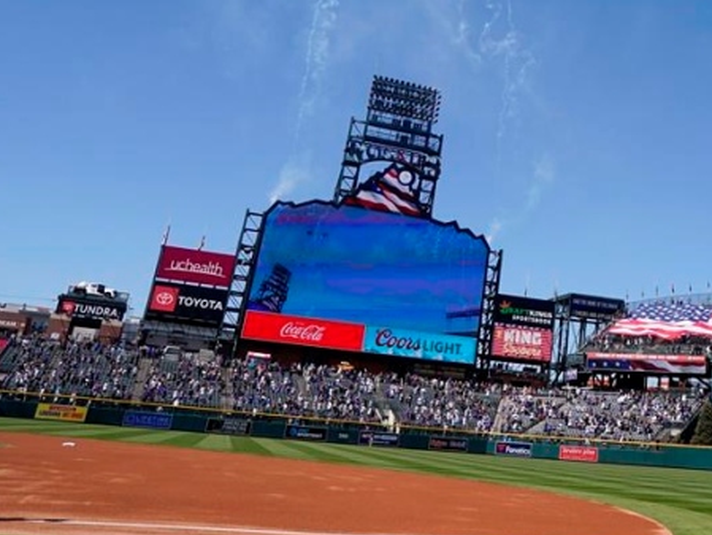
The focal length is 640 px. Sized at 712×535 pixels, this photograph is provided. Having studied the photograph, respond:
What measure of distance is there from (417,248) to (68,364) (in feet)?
94.8

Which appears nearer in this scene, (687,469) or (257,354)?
(687,469)

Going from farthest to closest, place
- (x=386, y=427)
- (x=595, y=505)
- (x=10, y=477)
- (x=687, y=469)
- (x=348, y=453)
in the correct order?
(x=386, y=427), (x=687, y=469), (x=348, y=453), (x=595, y=505), (x=10, y=477)

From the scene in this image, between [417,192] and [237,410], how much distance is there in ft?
88.1

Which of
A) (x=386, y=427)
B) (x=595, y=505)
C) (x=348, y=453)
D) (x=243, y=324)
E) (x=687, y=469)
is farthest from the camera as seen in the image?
(x=243, y=324)

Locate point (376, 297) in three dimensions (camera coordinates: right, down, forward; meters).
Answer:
(1.70, 2.50, 53.07)

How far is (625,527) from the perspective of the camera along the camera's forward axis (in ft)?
32.4

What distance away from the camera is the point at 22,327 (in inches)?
2783

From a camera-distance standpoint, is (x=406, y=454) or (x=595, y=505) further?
(x=406, y=454)

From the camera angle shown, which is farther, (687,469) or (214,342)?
(214,342)

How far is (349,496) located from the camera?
12.2 metres

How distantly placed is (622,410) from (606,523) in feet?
134

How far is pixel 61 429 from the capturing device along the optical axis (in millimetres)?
27619

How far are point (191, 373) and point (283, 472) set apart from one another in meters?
33.5

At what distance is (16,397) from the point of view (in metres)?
36.6

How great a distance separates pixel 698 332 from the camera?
53988mm

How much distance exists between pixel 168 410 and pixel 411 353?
2185cm

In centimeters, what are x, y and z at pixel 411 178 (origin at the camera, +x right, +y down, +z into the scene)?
(506, -809, 5851)

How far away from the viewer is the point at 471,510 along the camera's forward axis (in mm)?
11166

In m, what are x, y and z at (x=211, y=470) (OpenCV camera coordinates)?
(-3.44, 4.84, 15.20)

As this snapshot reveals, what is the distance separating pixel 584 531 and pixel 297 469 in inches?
380

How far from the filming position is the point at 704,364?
5059cm

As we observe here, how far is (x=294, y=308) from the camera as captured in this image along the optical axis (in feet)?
172
